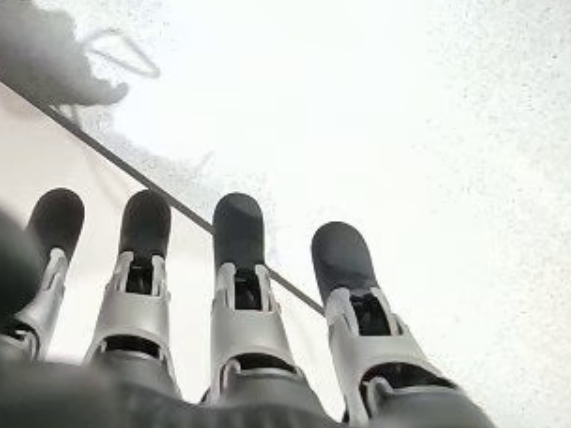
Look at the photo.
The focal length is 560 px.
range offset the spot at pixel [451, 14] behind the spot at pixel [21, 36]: 88 millimeters
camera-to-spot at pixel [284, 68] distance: 626 millimeters
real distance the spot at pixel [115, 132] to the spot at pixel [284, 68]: 199 millimeters
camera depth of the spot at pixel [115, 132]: 610 millimeters
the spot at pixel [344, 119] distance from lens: 659 millimeters
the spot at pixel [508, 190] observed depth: 722 millimeters
